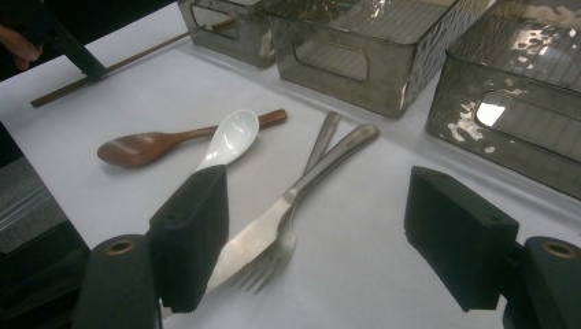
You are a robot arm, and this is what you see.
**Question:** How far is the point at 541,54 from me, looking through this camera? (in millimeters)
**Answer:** 322

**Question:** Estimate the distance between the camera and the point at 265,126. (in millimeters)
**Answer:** 295

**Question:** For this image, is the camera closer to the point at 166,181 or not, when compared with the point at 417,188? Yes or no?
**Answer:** No

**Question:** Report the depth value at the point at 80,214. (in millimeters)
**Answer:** 255

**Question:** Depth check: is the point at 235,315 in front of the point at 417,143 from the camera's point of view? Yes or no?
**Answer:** Yes

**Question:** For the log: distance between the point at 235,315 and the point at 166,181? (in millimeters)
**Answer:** 136

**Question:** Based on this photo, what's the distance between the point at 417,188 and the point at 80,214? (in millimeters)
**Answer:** 277

